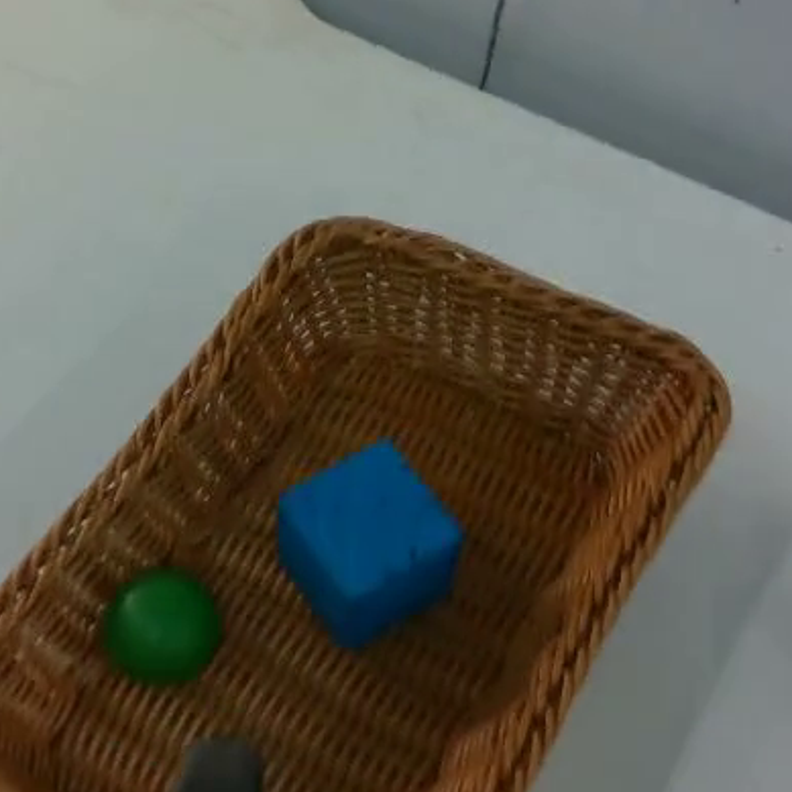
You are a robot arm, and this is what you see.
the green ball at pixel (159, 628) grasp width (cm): 4.3
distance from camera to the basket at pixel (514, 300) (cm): 50.9
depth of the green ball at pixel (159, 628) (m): 0.452
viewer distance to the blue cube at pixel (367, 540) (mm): 445
